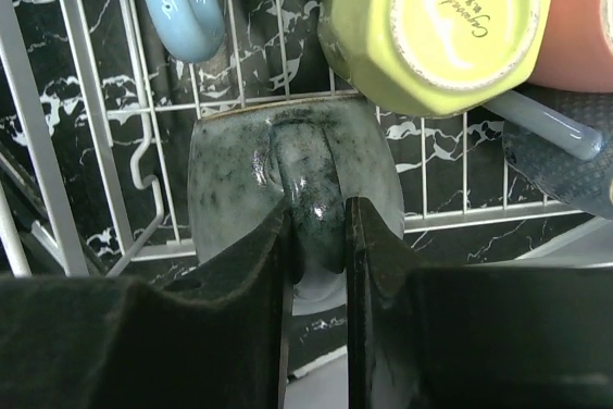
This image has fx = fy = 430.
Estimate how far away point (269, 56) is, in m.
0.282
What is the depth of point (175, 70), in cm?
28.1
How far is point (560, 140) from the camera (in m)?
0.193
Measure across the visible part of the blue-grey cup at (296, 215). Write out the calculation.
Real span ≈ 8.1 cm
Edge pixels: (278, 102), (313, 313)
Span in pixels = sqrt((313 - 278)^2 + (313 - 102)^2) = 214 px
